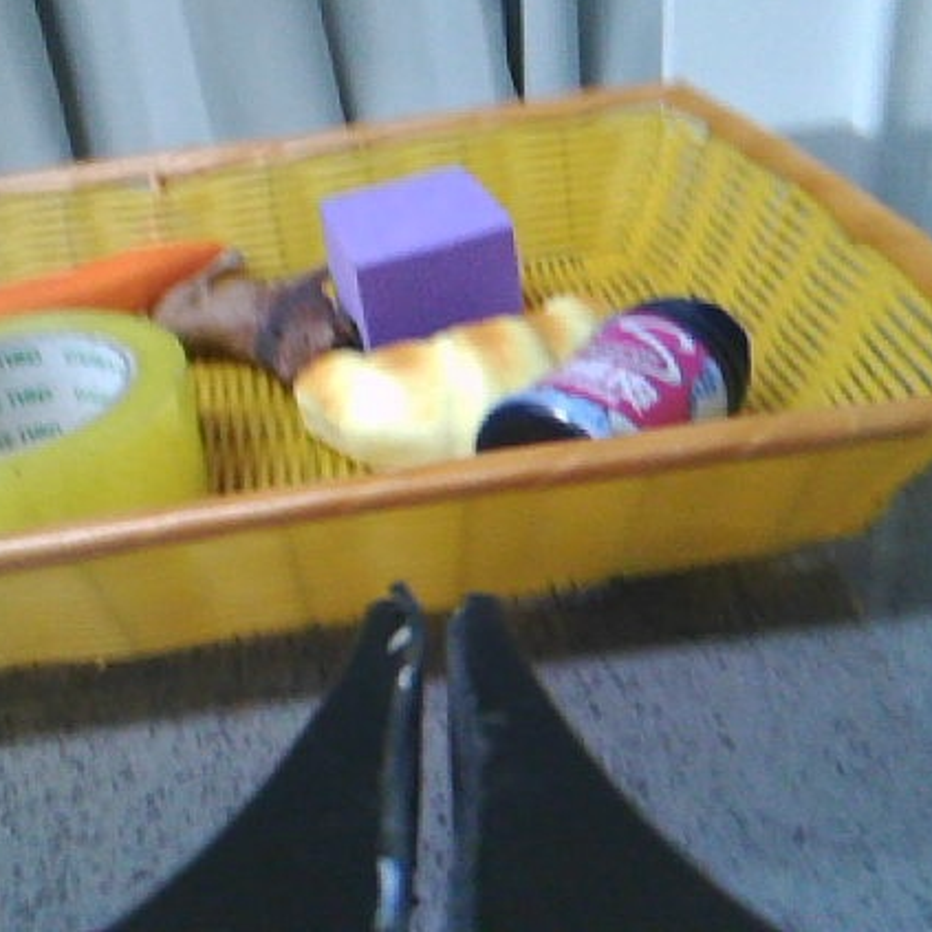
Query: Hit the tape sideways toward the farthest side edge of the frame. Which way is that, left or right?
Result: right
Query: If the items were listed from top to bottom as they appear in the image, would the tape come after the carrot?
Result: yes
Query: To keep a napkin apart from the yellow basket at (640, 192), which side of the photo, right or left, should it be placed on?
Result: left
